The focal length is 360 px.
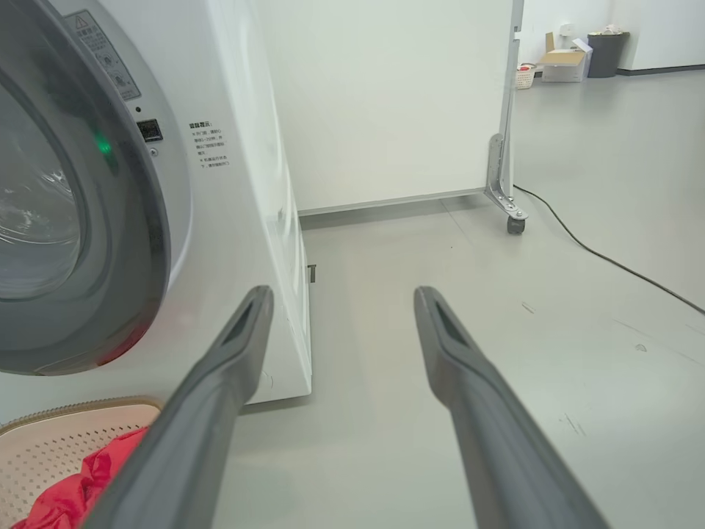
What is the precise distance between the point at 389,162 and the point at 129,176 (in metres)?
0.778

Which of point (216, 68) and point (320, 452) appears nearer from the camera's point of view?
point (216, 68)

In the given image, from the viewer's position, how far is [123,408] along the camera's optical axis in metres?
0.440

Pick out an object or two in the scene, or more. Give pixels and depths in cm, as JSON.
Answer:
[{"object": "washer", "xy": [241, 220], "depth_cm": 37.5}]

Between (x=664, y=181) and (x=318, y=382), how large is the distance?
1.218m

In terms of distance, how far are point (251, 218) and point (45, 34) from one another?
8.40 inches

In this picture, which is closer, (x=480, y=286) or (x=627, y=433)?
(x=627, y=433)

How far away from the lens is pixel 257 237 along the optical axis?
1.278ft

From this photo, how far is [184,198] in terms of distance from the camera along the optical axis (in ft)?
1.196

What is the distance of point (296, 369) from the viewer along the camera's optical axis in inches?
20.44

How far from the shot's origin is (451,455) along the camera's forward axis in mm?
492

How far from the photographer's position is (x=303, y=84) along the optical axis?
0.828 metres

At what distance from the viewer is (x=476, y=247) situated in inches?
36.28

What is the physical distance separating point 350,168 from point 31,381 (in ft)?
2.593

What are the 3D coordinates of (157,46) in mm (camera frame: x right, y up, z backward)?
(-159, 178, -279)

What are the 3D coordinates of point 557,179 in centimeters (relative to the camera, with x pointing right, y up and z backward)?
(66.5, 27.5, -120.8)

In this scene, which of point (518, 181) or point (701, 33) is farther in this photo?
point (701, 33)

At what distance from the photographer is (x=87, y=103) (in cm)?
23.7
